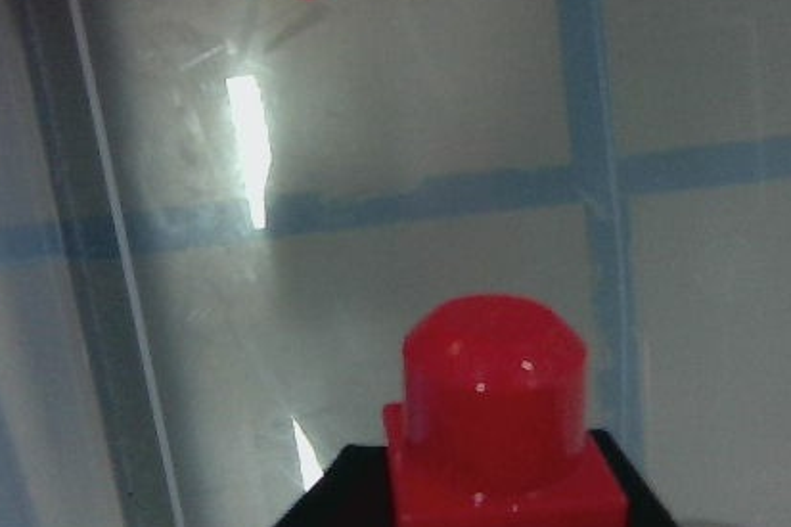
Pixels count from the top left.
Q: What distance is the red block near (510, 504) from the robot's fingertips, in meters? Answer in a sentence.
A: The distance separating the red block near (510, 504) from the fingertips is 0.038 m.
